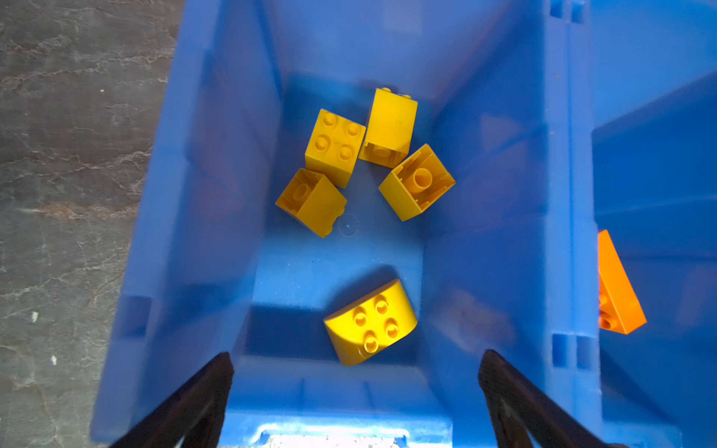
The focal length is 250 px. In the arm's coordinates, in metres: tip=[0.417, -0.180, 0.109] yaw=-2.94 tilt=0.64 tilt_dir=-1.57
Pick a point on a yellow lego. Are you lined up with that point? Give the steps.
Yellow lego: at (364, 327)
Spot straight below the gripper: (336, 322)
Error right in the picture: about 0.019 m
Error up in the picture: about -0.004 m
Picture right, in the arm's axes = (cos(yaw), sin(yaw)) = (cos(-2.94), sin(-2.94)) = (-0.980, -0.200)
Picture up, in the arm's axes = (-sin(yaw), cos(yaw)) = (0.200, -0.980)
Move = error right * picture right + error up * picture up = 0.019 * (-0.980, -0.200) + (-0.004) * (0.200, -0.980) = (-0.019, 0.000) m
Target = tip + move = (0.417, -0.180) + (-0.019, 0.000) = (0.398, -0.180) m
Distance to move = sqrt((-0.019)^2 + 0.000^2) = 0.019 m
Lined up (within 0.02 m)? 0.019 < 0.02, so yes
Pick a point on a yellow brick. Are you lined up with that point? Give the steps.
Yellow brick: at (310, 199)
Spot straight below the gripper: (336, 322)
Error right in the picture: about -0.018 m
Error up in the picture: about 0.075 m
Picture right, in the arm's axes = (cos(yaw), sin(yaw)) = (cos(-2.94), sin(-2.94)) = (-0.980, -0.200)
Picture up, in the arm's axes = (-sin(yaw), cos(yaw)) = (0.200, -0.980)
Move = error right * picture right + error up * picture up = -0.018 * (-0.980, -0.200) + 0.075 * (0.200, -0.980) = (0.033, -0.070) m
Target = tip + move = (0.417, -0.180) + (0.033, -0.070) = (0.450, -0.250) m
Distance to move = sqrt(0.033^2 + (-0.070)^2) = 0.077 m
Lined up (within 0.02 m)? 0.077 >= 0.02, so no
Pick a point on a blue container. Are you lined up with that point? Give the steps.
Blue container: at (235, 282)
Spot straight below the gripper: (336, 322)
Error right in the picture: about -0.059 m
Error up in the picture: about 0.026 m
Picture right, in the arm's axes = (cos(yaw), sin(yaw)) = (cos(-2.94), sin(-2.94)) = (-0.980, -0.200)
Picture up, in the arm's axes = (-sin(yaw), cos(yaw)) = (0.200, -0.980)
Move = error right * picture right + error up * picture up = -0.059 * (-0.980, -0.200) + 0.026 * (0.200, -0.980) = (0.063, -0.014) m
Target = tip + move = (0.417, -0.180) + (0.063, -0.014) = (0.480, -0.194) m
Distance to move = sqrt(0.063^2 + (-0.014)^2) = 0.065 m
Lined up (within 0.02 m)? 0.065 >= 0.02, so no
